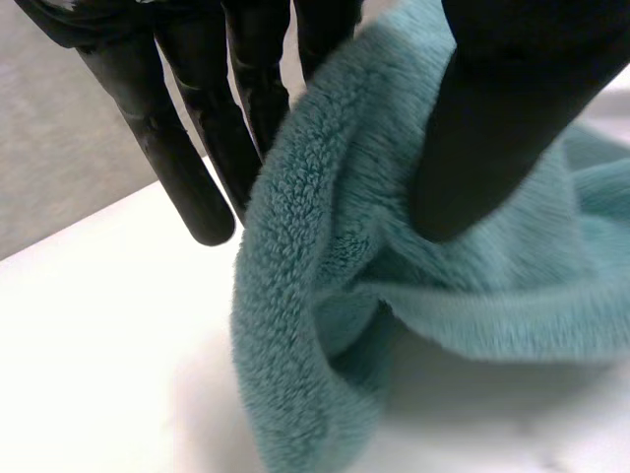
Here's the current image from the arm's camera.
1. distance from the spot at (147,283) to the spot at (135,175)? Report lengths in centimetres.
Approximately 28.0 centimeters.
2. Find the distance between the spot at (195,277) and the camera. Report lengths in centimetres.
Looks like 44.5 centimeters.
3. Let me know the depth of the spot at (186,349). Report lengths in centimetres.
I'd say 36.0 centimeters.
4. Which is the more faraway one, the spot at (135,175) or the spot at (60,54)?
That would be the spot at (135,175).
